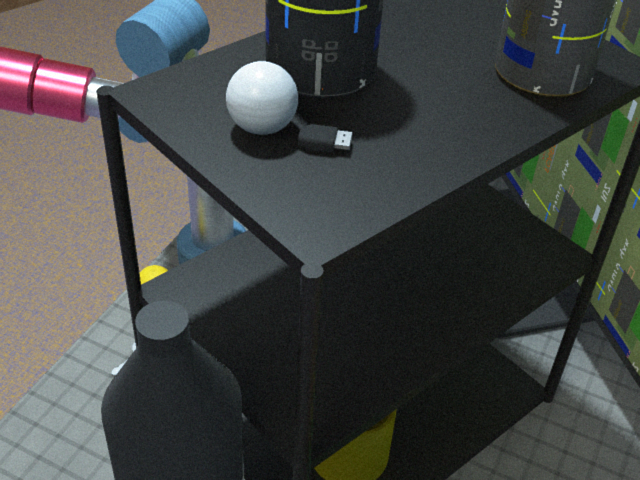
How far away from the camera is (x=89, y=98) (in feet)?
3.353

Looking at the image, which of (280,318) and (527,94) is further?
(280,318)

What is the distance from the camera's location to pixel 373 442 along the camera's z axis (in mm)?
719

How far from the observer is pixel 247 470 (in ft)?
2.519

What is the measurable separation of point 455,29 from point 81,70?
547mm

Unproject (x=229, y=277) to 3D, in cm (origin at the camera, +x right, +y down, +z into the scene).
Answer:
(-7.2, 3.0, 68.8)

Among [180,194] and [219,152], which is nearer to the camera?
[219,152]

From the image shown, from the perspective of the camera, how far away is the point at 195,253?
933 millimetres

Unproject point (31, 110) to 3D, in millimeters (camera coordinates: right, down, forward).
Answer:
(-341, -153, 1026)

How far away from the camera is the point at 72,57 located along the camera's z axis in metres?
3.005

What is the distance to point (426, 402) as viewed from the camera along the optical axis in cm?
83.1

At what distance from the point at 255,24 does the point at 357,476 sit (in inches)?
105.85

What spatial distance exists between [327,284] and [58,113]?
0.497m

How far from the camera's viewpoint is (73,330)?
2103 millimetres

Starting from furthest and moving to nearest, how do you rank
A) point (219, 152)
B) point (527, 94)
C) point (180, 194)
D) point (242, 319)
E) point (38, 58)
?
point (180, 194)
point (38, 58)
point (242, 319)
point (527, 94)
point (219, 152)

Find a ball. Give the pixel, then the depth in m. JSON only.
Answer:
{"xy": [261, 98], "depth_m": 0.494}

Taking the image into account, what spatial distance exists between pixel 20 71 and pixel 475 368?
61.0cm

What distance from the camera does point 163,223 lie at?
7.872 feet
